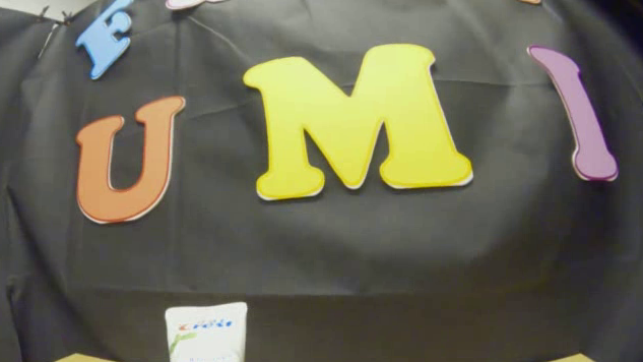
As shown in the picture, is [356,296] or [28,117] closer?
[356,296]

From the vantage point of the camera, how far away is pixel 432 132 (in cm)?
53.1

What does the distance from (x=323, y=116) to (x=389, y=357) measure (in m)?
0.468

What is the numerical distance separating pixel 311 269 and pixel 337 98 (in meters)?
0.346

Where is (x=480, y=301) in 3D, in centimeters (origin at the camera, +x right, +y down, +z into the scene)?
(27.0, 18.5, 44.3)

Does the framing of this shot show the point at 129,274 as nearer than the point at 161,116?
Yes

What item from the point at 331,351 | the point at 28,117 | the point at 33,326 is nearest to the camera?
the point at 331,351

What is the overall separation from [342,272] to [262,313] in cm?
15.2

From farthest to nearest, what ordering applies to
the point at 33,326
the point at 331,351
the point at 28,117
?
the point at 28,117, the point at 33,326, the point at 331,351

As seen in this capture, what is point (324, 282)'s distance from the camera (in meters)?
0.483

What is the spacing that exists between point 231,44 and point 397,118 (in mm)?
415

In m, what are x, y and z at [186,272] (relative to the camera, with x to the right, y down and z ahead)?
(-0.235, 0.178, 0.513)

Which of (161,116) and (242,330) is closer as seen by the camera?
(242,330)

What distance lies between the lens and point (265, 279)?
1.629 feet

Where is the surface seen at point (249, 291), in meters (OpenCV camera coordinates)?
(-0.114, 0.202, 0.490)

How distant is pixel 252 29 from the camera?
0.684 m

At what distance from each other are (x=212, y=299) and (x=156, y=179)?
29.4 cm

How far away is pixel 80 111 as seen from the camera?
72.2 cm

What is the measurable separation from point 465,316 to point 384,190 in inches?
10.22

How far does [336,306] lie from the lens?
18.47 inches

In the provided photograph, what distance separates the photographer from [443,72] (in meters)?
0.557

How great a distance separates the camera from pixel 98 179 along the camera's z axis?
614mm

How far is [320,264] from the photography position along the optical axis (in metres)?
0.494
